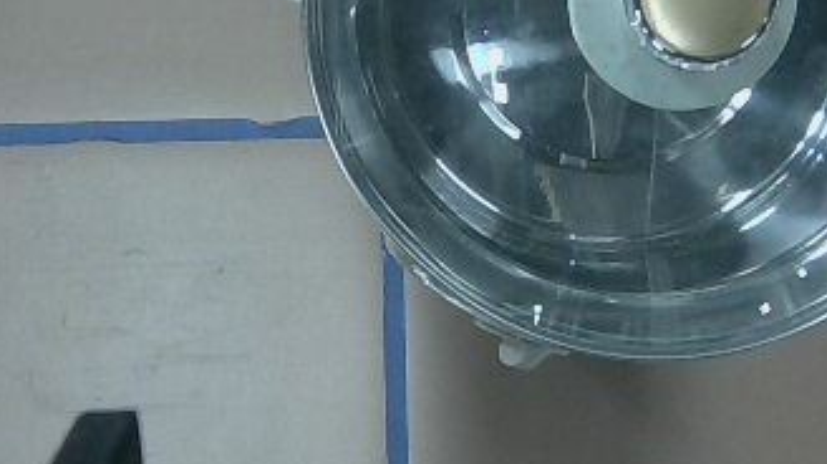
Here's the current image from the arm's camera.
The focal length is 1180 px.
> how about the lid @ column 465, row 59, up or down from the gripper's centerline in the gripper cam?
up
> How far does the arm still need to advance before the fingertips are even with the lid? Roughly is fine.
31 centimeters
